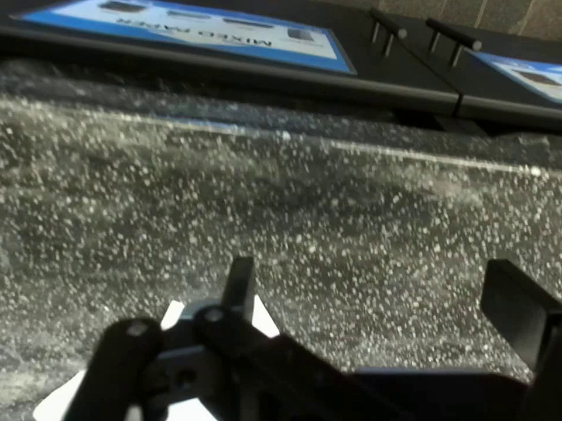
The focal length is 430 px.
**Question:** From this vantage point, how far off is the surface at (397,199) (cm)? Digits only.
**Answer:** 21.8

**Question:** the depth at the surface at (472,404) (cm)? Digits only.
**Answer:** 8.5

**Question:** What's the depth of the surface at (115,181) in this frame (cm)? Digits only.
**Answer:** 21.1

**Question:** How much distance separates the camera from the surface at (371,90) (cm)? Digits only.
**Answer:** 36.8

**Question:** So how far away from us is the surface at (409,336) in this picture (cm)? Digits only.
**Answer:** 27.3

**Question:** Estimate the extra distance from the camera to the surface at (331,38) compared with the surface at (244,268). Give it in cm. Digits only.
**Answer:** 35.1

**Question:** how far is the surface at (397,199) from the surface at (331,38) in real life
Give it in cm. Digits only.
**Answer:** 34.0

